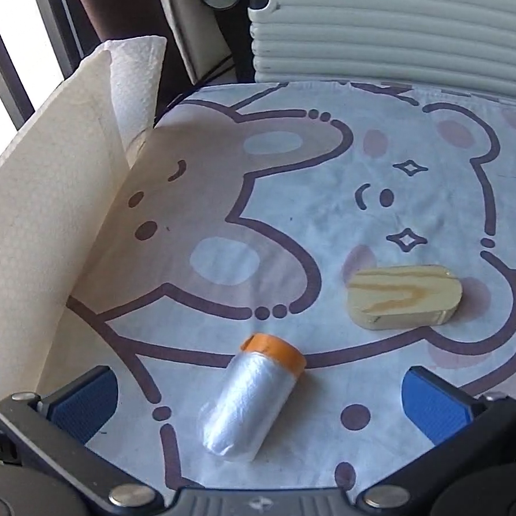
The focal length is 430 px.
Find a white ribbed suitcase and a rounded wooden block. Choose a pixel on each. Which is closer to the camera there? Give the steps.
White ribbed suitcase: at (411, 22), depth ≈ 44.2 cm
Rounded wooden block: at (403, 296), depth ≈ 32.2 cm
Compare the depths: 32.2 < 44.2
Closer to the camera: rounded wooden block
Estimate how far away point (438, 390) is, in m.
0.112
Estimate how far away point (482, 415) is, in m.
0.084
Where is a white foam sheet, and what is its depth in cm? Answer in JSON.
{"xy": [18, 218], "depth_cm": 29.8}
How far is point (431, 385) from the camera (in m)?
0.117
